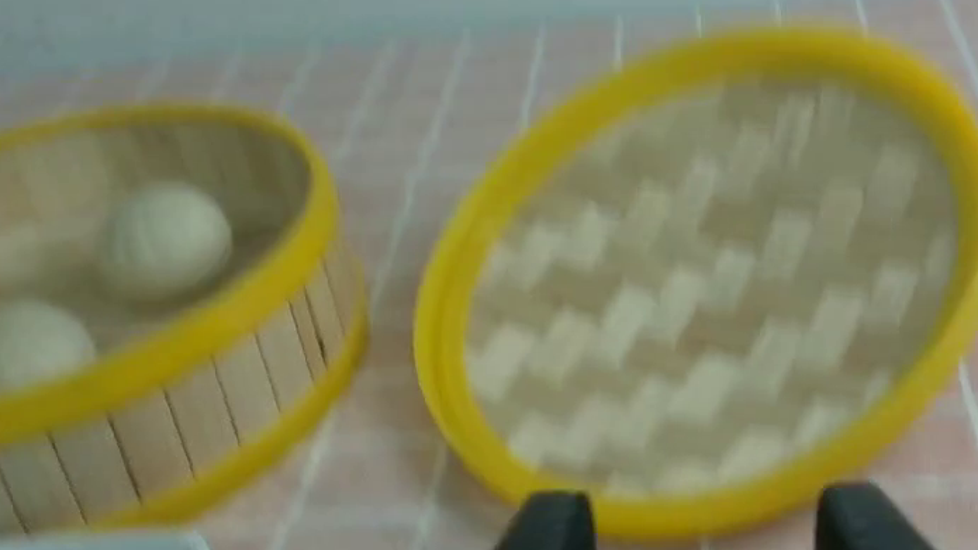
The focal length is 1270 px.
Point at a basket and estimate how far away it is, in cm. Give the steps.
Position in the image: (711, 273)
Edge pixels: (457, 452), (971, 115)
Apparent span = √((971 − 457)² + (452 − 115)²) = 615 px
Actual span ≈ 22.4 cm
Depth = focal length × actual span / apparent span = 1270 × 22.4 / 615 = 46.3 cm
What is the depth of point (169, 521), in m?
0.452
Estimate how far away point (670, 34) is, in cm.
77.4
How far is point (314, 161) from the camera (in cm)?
52.6
